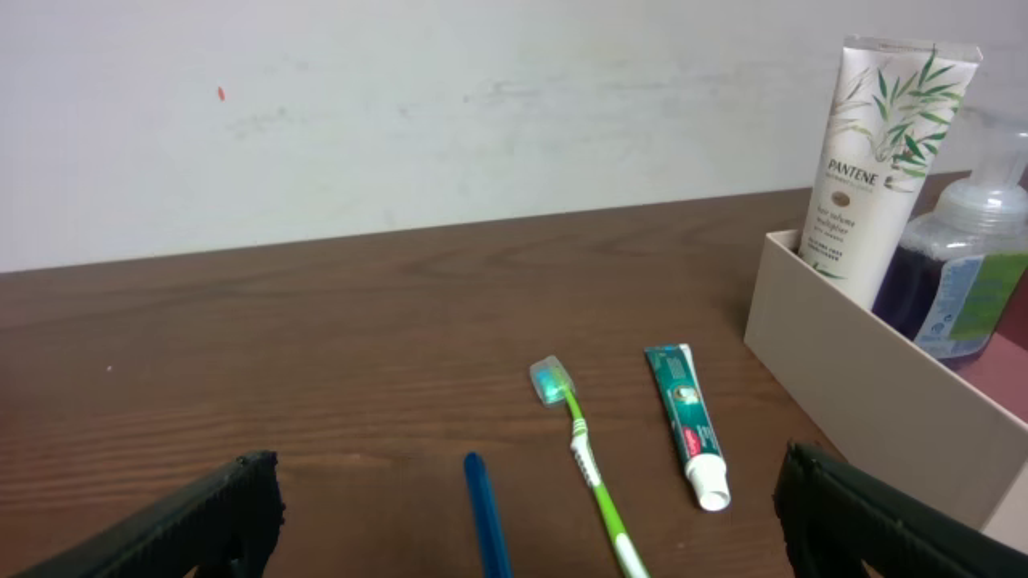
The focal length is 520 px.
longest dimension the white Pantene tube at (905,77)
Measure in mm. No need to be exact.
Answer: Around 128 mm.
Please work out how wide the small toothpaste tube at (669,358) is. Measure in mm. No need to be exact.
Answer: Around 23 mm.
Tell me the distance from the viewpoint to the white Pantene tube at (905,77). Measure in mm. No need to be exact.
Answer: Around 259 mm.
